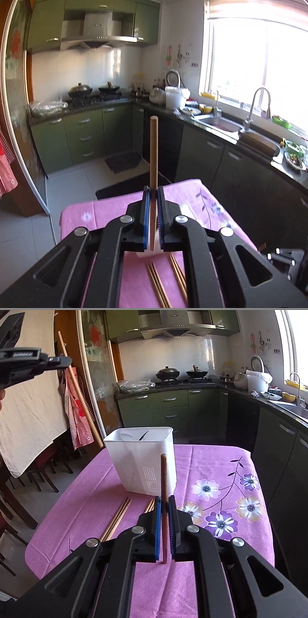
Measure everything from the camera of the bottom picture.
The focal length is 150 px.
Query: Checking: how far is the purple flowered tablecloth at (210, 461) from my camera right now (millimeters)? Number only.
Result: 429
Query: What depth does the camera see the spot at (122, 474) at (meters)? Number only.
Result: 0.350
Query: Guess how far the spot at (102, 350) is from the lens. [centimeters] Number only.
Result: 125.4
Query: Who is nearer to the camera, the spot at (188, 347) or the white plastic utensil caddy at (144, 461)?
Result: white plastic utensil caddy at (144, 461)
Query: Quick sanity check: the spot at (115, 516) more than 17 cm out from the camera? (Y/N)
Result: Y
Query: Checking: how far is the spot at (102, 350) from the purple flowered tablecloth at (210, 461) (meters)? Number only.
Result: 1.769
